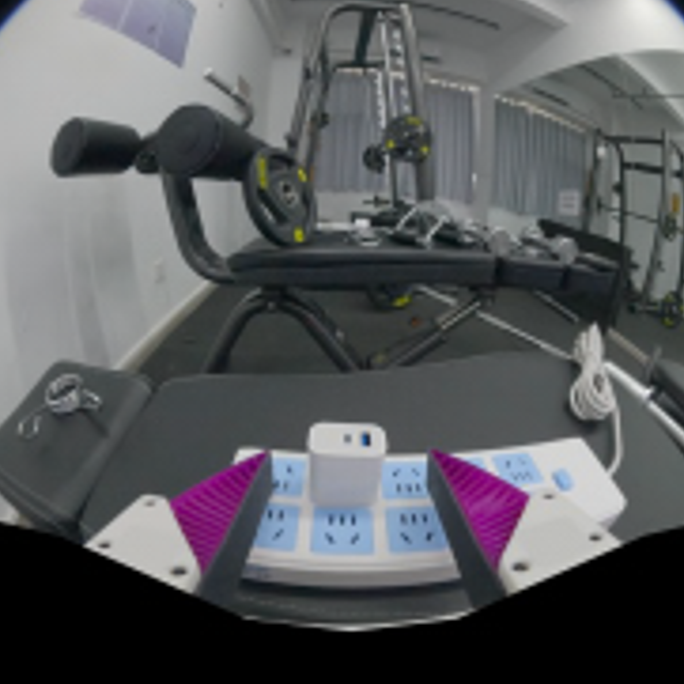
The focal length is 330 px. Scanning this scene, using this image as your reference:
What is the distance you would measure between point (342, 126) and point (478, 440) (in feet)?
14.513

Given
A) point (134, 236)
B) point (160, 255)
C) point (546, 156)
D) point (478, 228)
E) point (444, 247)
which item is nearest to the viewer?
point (444, 247)

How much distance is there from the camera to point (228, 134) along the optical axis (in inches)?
18.82

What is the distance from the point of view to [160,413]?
0.300 metres

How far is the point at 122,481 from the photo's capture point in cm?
21.4

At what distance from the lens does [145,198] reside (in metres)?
1.195

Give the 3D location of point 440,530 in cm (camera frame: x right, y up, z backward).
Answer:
(5.8, -11.5, -17.0)

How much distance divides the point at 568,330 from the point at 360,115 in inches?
140.60

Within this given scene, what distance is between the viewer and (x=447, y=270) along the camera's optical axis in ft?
2.406

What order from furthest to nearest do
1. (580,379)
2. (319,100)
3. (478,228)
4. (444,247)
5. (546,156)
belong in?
1. (546,156)
2. (319,100)
3. (478,228)
4. (444,247)
5. (580,379)

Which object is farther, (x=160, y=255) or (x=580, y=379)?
(x=160, y=255)

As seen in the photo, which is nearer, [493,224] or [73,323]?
[73,323]

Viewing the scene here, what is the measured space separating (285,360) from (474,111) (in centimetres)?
436.1

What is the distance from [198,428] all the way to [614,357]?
2.230 m

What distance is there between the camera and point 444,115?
3.551 metres

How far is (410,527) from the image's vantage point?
0.175 metres

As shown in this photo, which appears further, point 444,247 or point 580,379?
point 444,247

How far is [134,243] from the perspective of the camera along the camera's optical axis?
1.178 meters

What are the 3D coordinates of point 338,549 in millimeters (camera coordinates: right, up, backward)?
(-3, -118, -161)

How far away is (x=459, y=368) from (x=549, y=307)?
249.8 centimetres

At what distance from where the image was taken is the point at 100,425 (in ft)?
0.909

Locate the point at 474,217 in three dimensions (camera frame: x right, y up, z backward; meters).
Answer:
(1.804, 1.700, -4.042)

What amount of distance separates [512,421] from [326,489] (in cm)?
21.9
